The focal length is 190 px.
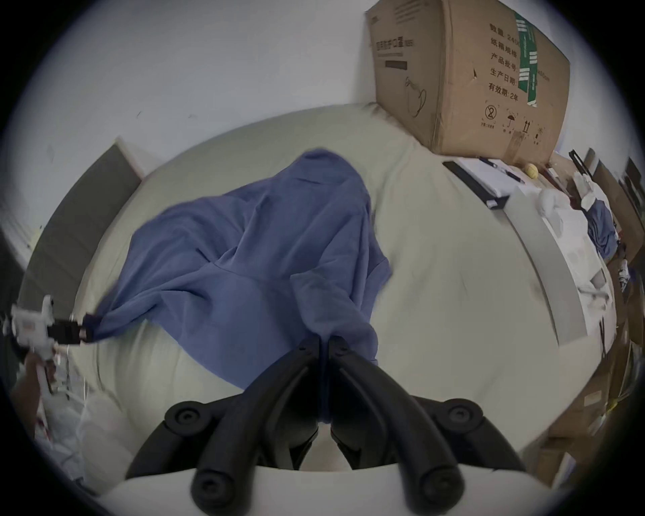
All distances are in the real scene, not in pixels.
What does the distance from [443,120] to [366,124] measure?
266 millimetres

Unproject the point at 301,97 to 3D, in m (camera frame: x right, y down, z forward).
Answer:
(-0.098, -0.761, 0.689)

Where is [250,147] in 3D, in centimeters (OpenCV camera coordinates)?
(-22.8, -35.3, 51.8)

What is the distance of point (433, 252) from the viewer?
0.228 meters

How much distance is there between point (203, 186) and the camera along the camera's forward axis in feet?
1.409

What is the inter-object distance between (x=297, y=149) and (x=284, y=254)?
34.3 centimetres

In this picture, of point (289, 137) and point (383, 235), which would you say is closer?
point (383, 235)

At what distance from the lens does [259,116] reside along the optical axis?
2.441ft

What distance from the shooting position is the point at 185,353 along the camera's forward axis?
198mm

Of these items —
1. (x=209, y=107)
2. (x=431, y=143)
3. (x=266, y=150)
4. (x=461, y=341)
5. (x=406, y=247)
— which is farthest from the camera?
(x=209, y=107)

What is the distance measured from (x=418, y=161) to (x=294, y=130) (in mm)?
417

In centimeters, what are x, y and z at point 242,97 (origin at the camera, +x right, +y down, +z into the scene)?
(-38.2, -77.2, 65.0)

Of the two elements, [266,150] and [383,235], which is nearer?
[383,235]

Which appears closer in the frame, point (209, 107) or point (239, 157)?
point (239, 157)

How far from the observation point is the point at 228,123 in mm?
751

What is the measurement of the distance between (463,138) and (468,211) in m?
0.242

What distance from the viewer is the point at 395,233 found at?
0.826 feet

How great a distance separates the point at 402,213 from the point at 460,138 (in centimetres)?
31.3

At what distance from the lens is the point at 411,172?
1.073 feet

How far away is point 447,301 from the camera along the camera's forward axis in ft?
0.628

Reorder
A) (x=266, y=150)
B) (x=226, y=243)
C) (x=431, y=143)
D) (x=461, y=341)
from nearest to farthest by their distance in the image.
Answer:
(x=461, y=341)
(x=226, y=243)
(x=431, y=143)
(x=266, y=150)

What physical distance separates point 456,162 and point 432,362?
42.3 centimetres

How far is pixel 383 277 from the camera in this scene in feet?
0.717
